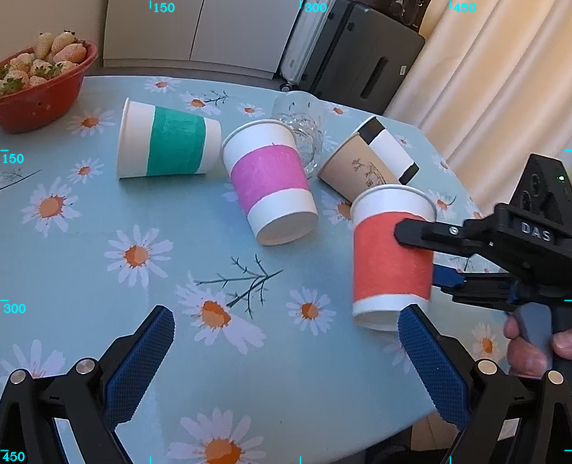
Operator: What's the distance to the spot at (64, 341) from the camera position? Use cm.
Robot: around 13.7 cm
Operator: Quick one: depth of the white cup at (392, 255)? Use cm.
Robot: around 17.4 cm
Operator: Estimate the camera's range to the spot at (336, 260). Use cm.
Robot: around 26.2 cm
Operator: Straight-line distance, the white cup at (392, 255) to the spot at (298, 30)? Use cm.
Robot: around 152.6 cm
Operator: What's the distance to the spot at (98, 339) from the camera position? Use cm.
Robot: around 14.9 cm
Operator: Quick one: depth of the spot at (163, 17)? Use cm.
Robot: around 102.0 cm
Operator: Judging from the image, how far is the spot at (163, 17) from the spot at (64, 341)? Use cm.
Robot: around 153.8 cm
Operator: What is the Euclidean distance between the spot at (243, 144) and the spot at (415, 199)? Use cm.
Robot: around 14.6 cm
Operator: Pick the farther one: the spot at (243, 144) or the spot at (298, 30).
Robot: the spot at (298, 30)
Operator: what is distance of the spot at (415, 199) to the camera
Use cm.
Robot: around 19.3 cm
